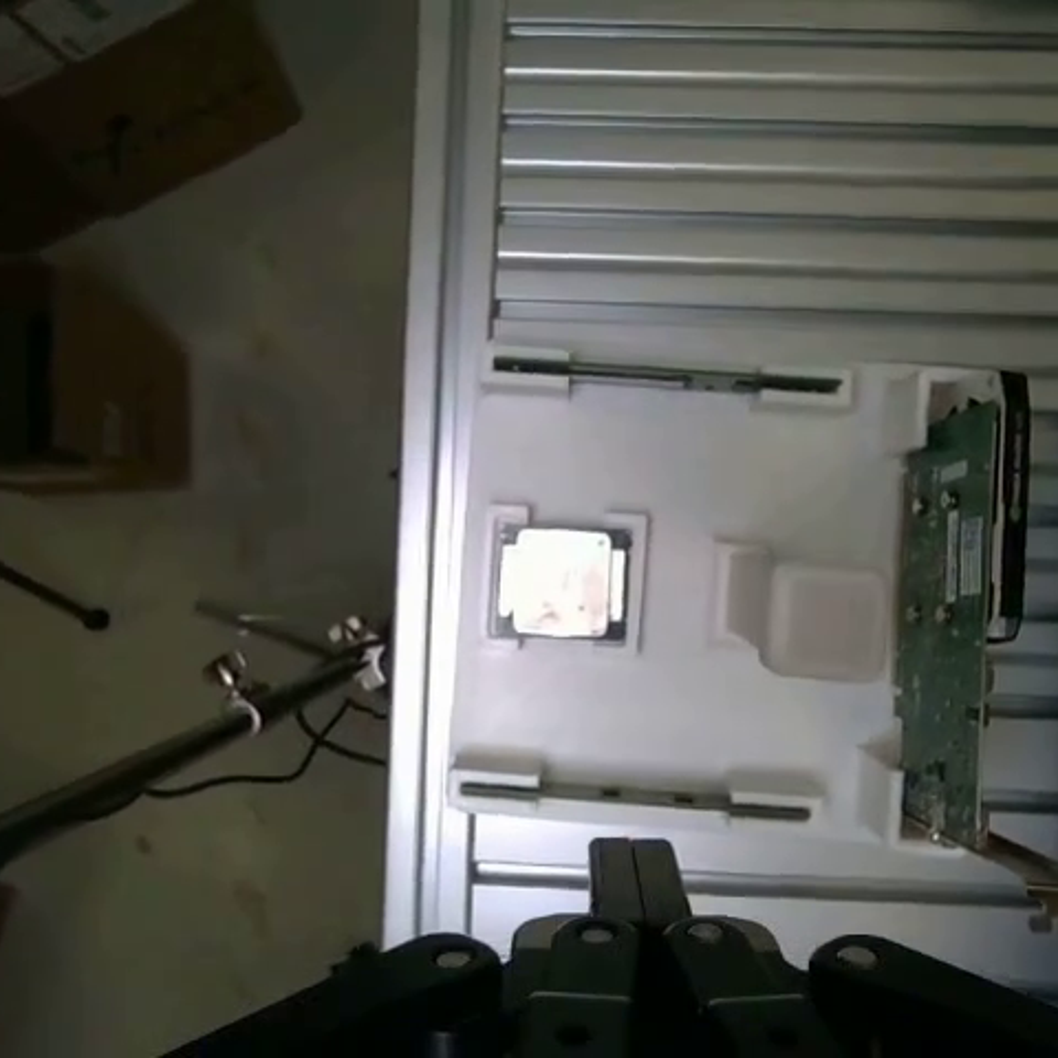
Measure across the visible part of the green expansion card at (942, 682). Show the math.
True size ≈ 14.6 cm
Edge pixels: (938, 833), (951, 416)
Apparent size = √((951 - 938)² + (833 - 416)²) = 417 px
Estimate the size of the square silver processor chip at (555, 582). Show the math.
True size ≈ 5.0 cm
Edge pixels: (498, 580), (624, 586)
Apparent size = √((624 - 498)² + (586 - 580)²) = 126 px
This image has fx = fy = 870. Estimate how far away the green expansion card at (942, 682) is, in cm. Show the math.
Distance = focal length · true size / apparent size = 870 · 14.6 / 417 = 30.5 cm
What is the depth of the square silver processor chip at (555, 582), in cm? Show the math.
Distance = focal length · true size / apparent size = 870 · 5.0 / 126 = 34.5 cm
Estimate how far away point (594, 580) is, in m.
0.345
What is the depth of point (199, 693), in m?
1.242
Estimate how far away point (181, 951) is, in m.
1.243
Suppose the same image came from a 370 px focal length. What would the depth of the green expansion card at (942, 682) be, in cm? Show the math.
Distance = focal length · true size / apparent size = 370 · 14.6 / 417 = 13.0 cm
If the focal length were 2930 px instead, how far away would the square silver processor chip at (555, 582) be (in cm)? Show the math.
Distance = focal length · true size / apparent size = 2930 · 5.0 / 126 = 116.3 cm
